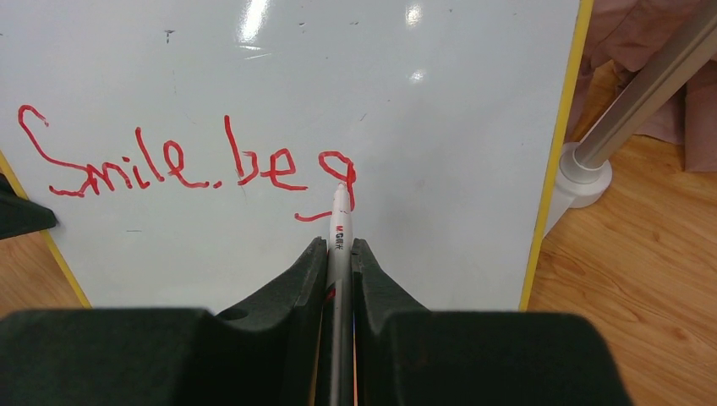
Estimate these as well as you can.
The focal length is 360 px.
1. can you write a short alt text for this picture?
a black gripper holds a pen against a white board with red handwriting on it.
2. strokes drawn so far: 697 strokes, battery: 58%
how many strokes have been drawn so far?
697 strokes
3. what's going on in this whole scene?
a black gripper is holding a white pen up to a white board with yellow edges, where red handwriting starts with "smile". the board is over a wood-look surface, with a pale pole and some pinkish fabric off to the right.
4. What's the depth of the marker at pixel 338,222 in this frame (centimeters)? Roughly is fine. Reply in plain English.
It's 16 cm away.
